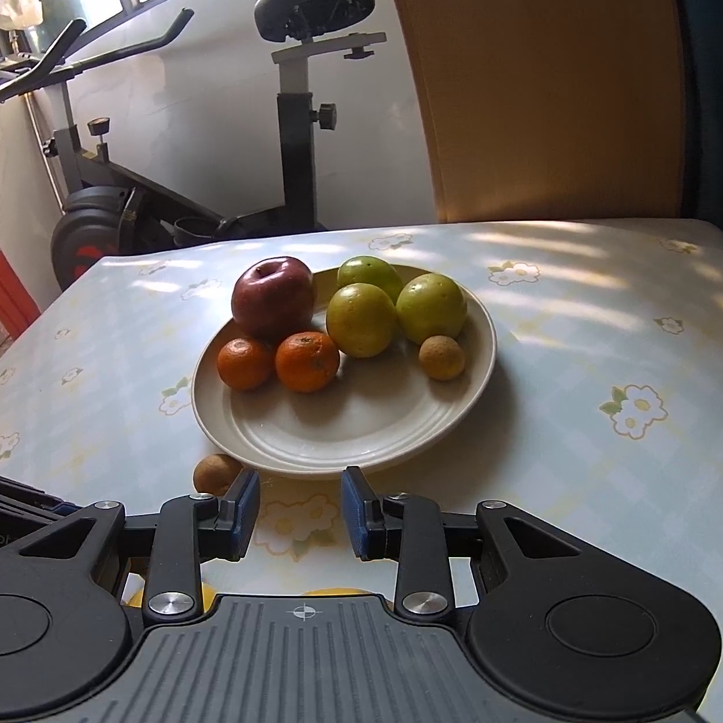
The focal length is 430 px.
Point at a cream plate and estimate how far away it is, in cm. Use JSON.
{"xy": [381, 411], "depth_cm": 25.1}
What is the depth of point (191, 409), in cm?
30.8
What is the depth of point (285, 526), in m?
0.22
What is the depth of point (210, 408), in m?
0.27
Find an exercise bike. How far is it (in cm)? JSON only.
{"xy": [115, 212], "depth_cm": 93.2}
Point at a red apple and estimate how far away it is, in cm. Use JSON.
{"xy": [275, 296], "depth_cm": 28.6}
